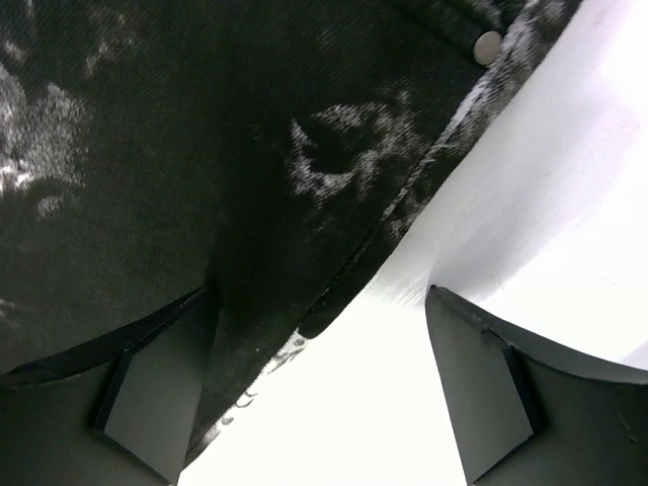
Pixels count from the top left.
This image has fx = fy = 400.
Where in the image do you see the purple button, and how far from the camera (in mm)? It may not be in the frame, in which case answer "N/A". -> N/A
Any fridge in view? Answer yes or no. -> no
